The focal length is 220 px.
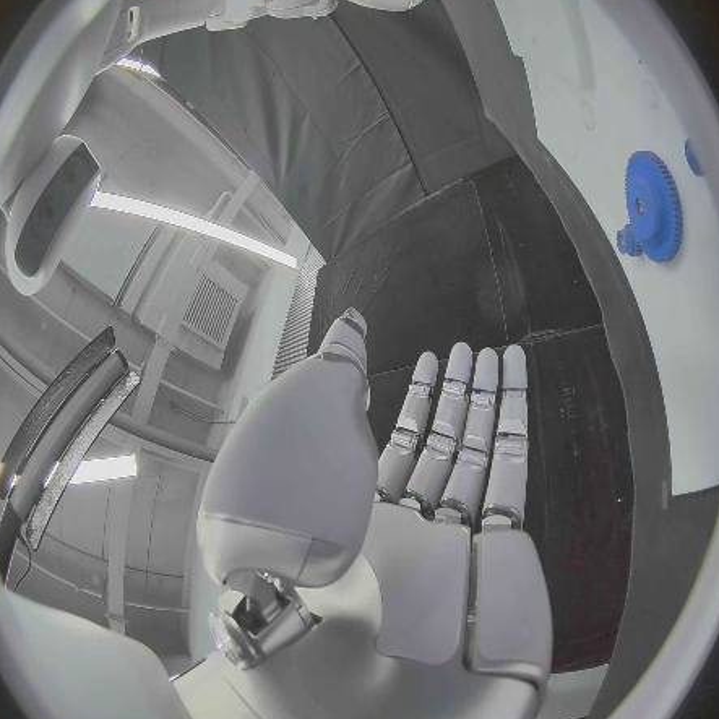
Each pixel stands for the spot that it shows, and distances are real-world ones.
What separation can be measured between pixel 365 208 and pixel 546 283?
95.2 cm

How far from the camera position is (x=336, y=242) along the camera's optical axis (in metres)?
1.336

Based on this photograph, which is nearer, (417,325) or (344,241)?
(417,325)

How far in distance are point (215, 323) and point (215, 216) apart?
3.088ft

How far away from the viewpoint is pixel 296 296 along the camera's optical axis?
1.670 meters

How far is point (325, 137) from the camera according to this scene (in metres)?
0.881

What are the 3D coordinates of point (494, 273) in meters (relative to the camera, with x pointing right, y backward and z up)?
(0.482, -0.685, 0.250)

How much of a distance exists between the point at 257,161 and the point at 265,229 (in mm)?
1410

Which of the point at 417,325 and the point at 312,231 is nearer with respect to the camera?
the point at 417,325

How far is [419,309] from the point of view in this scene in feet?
2.770

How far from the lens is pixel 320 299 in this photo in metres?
1.316

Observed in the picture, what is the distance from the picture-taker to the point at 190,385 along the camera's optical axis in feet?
5.633

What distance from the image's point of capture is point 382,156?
0.927 meters

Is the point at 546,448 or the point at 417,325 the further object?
the point at 417,325

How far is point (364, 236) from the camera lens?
1.247 meters

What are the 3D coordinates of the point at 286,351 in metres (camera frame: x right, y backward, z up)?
(-0.500, -1.456, 0.048)

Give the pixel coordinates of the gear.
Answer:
[654, 206]

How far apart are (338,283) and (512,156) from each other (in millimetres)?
1057
